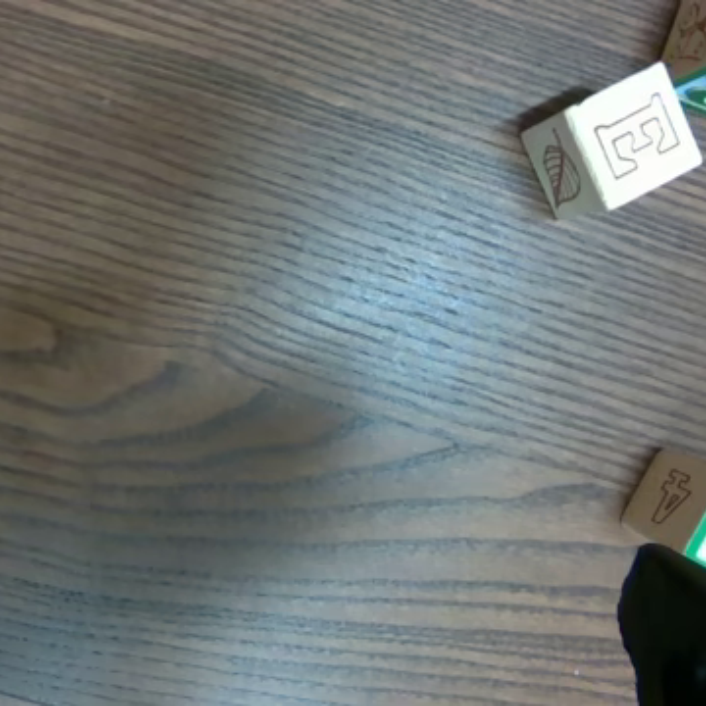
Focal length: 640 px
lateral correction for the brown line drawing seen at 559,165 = right
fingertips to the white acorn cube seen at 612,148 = right by 9.1 cm, up by 4.7 cm, forward by 10.9 cm
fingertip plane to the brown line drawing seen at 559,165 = 12.1 cm
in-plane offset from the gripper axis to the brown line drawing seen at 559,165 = right by 8.2 cm, up by 4.0 cm
